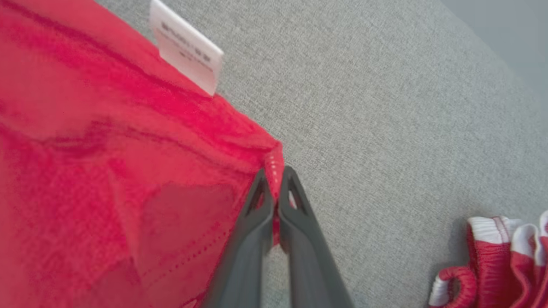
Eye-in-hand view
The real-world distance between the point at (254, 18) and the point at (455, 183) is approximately 0.179 m.
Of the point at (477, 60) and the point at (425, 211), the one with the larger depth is the point at (477, 60).
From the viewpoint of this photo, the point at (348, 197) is 0.166 m away.
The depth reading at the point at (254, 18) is 0.162 m.
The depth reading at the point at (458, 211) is 0.193 m.
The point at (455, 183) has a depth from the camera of 0.196 m.
